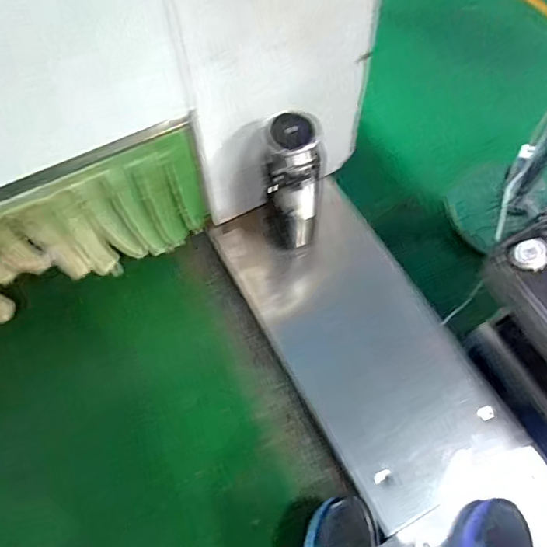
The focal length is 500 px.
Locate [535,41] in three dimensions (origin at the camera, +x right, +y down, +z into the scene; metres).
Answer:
(0.895, -0.791, 1.695)

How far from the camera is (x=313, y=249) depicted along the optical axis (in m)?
0.831

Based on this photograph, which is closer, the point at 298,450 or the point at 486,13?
the point at 298,450

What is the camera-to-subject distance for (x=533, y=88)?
5.632 ft

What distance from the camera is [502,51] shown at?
5.823 feet

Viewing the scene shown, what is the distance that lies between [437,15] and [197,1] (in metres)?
1.689

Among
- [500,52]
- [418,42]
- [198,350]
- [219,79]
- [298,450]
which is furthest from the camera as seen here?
[418,42]

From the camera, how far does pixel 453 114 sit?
1.921 m

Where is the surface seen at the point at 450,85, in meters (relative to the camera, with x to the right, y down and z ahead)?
(0.690, -0.732, 1.939)

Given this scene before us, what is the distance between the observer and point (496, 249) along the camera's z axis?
659 millimetres

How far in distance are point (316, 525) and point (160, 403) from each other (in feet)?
0.960

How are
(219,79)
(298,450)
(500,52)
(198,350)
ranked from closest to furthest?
(219,79), (298,450), (198,350), (500,52)

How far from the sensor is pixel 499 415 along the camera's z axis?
2.242 feet

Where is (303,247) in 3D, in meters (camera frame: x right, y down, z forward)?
(0.050, -0.044, 0.834)

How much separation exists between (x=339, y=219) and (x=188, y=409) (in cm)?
38.9

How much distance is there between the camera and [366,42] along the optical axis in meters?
0.680

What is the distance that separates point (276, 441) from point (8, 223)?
47.0cm

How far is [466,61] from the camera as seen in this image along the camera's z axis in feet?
6.175

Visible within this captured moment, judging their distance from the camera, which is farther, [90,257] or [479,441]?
[90,257]

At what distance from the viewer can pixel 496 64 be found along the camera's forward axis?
1803mm

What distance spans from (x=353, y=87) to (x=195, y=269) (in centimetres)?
38.0

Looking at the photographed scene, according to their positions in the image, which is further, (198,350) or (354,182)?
(354,182)

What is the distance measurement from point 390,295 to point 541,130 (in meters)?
0.894
